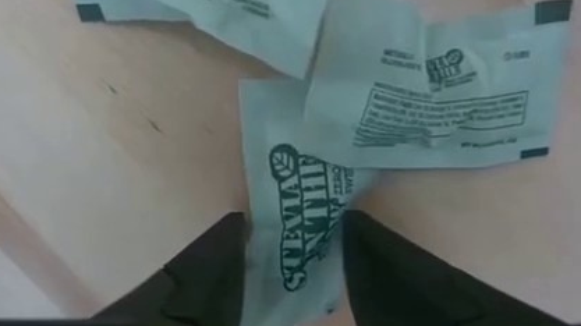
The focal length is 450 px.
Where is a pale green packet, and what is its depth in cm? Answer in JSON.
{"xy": [434, 95], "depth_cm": 9.4}
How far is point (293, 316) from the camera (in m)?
0.107
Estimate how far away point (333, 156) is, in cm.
9.9
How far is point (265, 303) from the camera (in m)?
0.107
